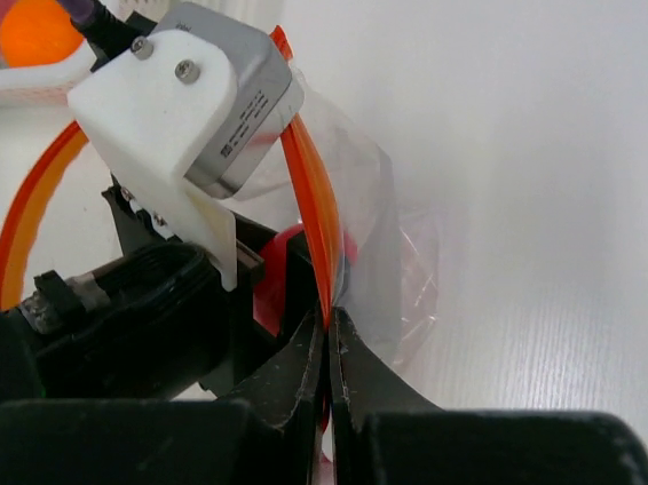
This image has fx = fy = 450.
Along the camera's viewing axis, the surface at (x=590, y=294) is 27.1 cm out.
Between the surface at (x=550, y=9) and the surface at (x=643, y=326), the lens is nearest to the surface at (x=643, y=326).
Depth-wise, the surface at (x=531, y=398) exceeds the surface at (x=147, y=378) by 12.5 cm.
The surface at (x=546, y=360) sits 27.1 cm from the camera.
